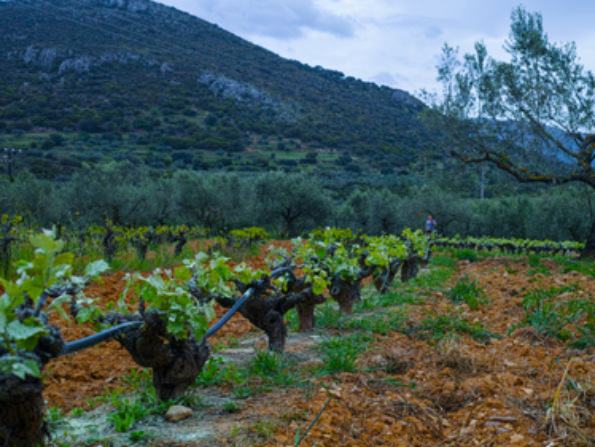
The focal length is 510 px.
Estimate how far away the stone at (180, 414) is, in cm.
277.1
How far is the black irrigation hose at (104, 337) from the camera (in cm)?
238.7
